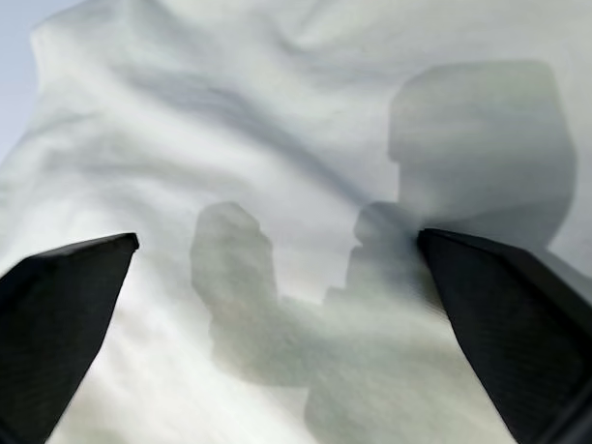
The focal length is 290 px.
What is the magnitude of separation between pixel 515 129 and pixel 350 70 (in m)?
0.060

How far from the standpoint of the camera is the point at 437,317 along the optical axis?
3.11 inches

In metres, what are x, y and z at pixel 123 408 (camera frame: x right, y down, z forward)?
(-0.066, 0.072, 0.110)

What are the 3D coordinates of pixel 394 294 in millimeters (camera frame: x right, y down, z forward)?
(29, 22, 86)

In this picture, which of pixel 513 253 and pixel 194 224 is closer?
pixel 513 253

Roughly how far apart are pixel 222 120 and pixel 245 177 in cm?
3.0

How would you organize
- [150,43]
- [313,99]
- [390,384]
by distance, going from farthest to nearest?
[150,43], [313,99], [390,384]

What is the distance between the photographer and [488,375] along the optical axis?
0.064 metres

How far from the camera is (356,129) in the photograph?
0.108 meters

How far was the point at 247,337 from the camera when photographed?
97 millimetres

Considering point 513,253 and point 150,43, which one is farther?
point 150,43

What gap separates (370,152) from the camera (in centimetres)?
10.4

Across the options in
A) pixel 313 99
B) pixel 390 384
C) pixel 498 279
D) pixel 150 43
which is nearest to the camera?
pixel 498 279

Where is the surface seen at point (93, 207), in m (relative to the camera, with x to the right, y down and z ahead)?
(-0.086, -0.006, 0.126)

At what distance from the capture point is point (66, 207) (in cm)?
13.3

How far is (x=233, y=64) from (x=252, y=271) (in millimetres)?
97

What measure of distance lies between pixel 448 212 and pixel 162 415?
0.399 feet

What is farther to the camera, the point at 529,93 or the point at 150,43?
the point at 150,43

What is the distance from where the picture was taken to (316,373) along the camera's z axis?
8.5 centimetres

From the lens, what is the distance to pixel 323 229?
10.3 centimetres

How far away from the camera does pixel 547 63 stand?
0.086 metres

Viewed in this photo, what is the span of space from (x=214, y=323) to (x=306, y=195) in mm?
58

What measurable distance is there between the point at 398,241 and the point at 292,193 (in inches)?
1.63
